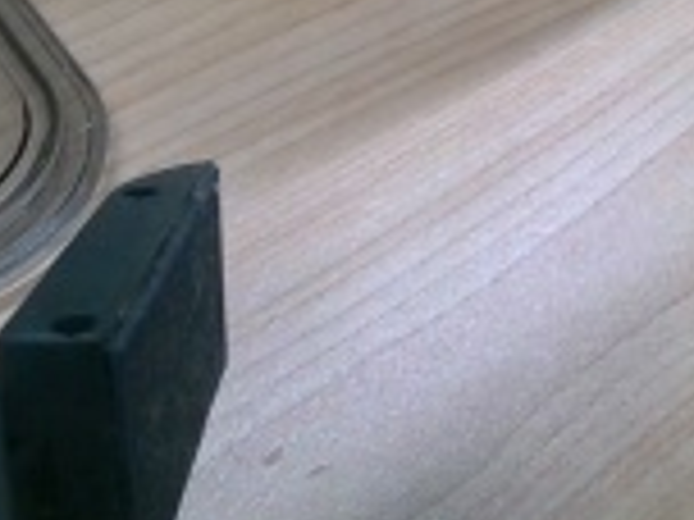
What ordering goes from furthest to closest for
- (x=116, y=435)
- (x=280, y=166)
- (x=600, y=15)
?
(x=600, y=15)
(x=280, y=166)
(x=116, y=435)

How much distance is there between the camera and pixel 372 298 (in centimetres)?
14.9

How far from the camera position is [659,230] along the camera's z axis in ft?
0.513

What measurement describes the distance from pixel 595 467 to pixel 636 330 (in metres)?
0.023

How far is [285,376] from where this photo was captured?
0.142 m

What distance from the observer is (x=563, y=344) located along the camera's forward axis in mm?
144

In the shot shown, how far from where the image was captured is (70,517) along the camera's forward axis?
0.074 metres

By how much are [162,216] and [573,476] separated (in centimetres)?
7.2

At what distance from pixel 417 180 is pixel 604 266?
3.3cm

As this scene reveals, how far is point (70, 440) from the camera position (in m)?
0.072

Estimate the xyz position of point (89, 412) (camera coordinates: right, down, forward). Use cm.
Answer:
(-1.8, 1.1, 7.1)

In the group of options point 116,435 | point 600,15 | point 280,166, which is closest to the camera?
point 116,435

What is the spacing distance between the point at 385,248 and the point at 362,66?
0.133 feet

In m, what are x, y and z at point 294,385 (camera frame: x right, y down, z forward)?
(-0.007, 0.017, 0.141)

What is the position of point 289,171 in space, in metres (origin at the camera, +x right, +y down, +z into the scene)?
(-0.009, -0.015, 0.164)

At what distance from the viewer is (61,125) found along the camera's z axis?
0.164 metres

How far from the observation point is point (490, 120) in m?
0.170

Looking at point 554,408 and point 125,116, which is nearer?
point 554,408

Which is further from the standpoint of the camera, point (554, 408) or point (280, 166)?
point (280, 166)

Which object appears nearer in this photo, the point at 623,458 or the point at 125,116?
the point at 623,458

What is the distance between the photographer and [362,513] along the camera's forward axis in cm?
13.0

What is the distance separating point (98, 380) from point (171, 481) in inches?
0.68
